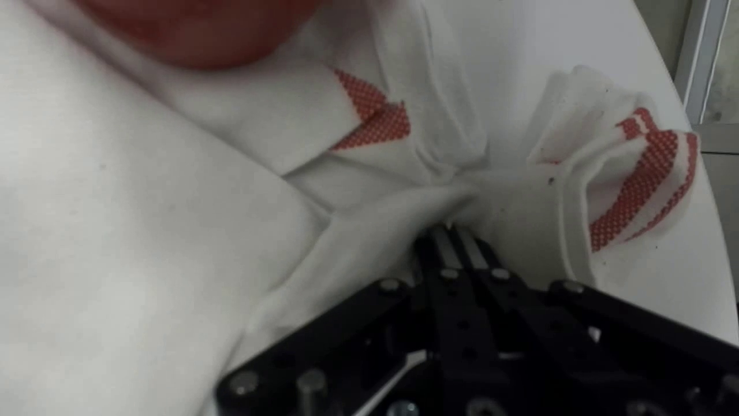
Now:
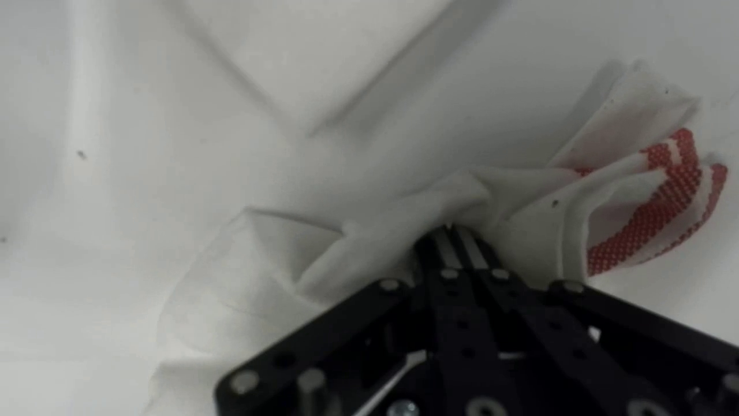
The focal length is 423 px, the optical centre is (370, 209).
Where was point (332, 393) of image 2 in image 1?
on the gripper
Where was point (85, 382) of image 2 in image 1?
out of view
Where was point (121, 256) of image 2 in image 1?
out of view
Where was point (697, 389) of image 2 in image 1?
on the gripper
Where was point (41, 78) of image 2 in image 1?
out of view
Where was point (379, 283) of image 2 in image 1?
on the gripper
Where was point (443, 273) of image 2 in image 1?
on the gripper
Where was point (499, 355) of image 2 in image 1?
on the gripper
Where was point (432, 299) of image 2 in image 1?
on the gripper
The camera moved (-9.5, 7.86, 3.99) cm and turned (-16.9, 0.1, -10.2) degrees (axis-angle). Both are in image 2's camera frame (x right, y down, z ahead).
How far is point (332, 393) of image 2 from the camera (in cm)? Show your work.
Match in image 1: it moves with the camera, so can't triangulate
Estimated depth ≈ 9.2 cm
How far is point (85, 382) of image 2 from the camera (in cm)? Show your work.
Match in image 1: out of view, so can't triangulate
Estimated depth ≈ 17.2 cm
